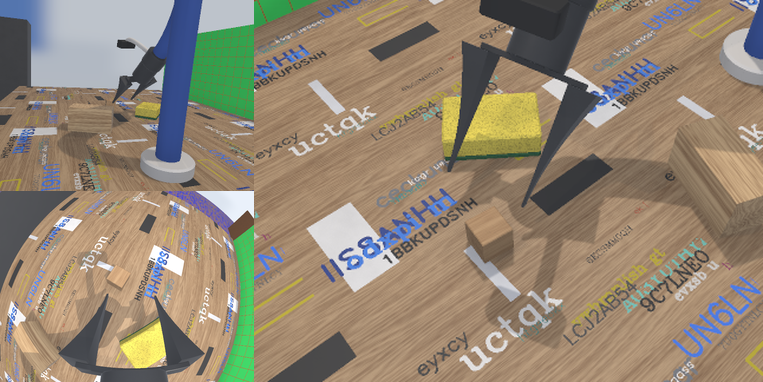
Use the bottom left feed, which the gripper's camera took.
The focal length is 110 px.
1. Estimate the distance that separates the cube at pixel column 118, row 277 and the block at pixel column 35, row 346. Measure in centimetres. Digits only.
21.1
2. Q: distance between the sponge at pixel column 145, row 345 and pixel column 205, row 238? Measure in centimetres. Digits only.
42.0
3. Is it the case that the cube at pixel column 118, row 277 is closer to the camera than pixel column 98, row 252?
Yes
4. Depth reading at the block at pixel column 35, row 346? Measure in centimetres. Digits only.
12.2
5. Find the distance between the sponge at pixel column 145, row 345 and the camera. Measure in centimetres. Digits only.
16.5
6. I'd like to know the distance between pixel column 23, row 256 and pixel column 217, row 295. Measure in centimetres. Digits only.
62.9
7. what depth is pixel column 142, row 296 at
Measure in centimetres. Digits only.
22.0
